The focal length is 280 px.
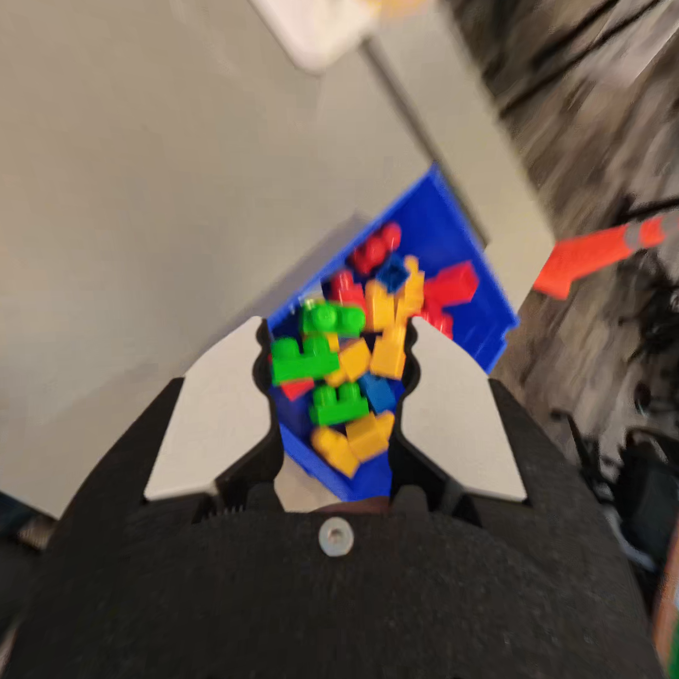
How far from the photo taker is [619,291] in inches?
87.66

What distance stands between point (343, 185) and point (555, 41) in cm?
254.7

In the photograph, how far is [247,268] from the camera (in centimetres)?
30.7

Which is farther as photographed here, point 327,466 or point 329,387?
point 329,387

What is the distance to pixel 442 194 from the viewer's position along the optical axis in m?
0.30

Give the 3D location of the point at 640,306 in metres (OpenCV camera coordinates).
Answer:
(2.528, -0.274, 2.389)

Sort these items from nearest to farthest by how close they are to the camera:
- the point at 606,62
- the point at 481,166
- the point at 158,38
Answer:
the point at 158,38, the point at 481,166, the point at 606,62

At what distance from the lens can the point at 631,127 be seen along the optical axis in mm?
2269

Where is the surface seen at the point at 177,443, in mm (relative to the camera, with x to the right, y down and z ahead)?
(-39, 25, 69)

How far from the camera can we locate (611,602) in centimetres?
4.5

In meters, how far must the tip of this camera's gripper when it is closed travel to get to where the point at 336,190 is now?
0.27

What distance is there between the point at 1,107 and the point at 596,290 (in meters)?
2.82

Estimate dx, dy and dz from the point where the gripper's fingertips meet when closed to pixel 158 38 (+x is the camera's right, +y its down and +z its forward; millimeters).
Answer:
(-168, -271, 122)

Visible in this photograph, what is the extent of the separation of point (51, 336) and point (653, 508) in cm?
219.2

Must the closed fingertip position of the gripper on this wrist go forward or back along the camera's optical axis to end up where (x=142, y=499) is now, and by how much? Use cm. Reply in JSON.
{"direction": "back", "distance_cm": 8.5}

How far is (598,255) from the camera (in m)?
1.42

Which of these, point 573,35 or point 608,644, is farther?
point 573,35

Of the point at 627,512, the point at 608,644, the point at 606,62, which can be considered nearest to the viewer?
the point at 608,644

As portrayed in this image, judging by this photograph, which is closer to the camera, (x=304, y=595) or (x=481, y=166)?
(x=304, y=595)

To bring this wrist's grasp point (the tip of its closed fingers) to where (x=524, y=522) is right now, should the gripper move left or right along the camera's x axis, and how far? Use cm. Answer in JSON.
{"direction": "right", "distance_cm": 3.7}

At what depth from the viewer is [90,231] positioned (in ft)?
0.81

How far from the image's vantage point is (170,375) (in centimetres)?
27.5

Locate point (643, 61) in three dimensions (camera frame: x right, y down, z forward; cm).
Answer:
(151.2, -138.2, 141.5)

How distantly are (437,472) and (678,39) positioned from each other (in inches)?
195.95

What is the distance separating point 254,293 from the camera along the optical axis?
310 millimetres

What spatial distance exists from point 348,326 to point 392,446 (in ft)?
0.69

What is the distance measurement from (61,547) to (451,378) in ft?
0.32
